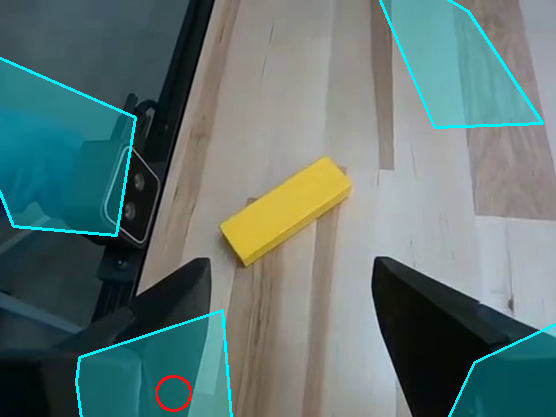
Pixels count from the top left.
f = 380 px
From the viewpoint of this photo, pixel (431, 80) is 26.0cm away.
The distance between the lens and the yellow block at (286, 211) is 20.8cm.
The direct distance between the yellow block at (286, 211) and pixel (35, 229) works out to 119.5cm.
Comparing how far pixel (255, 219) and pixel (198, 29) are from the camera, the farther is pixel (198, 29).
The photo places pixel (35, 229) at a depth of 112.3cm.
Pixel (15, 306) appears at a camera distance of 93.6cm.
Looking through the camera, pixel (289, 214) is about 20.8cm away.
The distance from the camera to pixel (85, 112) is 137.6cm.
